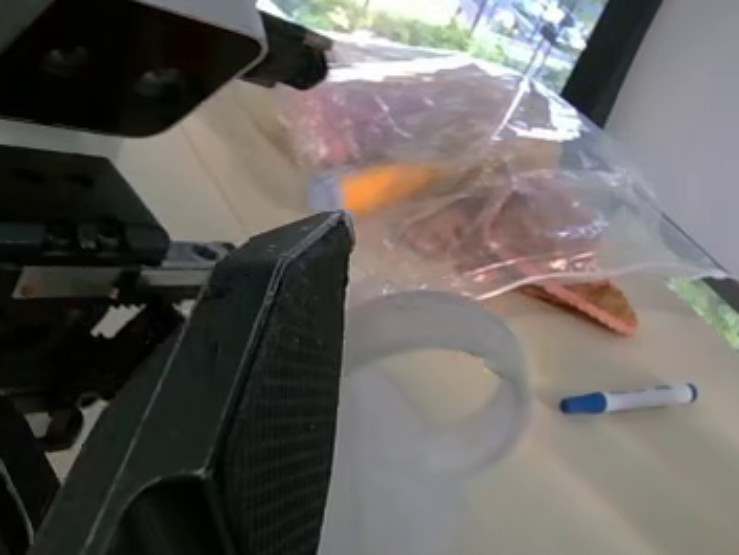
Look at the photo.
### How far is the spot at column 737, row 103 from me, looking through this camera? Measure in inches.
Around 30.0 inches.

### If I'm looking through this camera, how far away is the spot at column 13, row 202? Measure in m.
Close to 0.154 metres.

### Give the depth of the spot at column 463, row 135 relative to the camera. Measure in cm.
About 60.0 centimetres.

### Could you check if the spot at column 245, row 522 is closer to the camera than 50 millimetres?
No

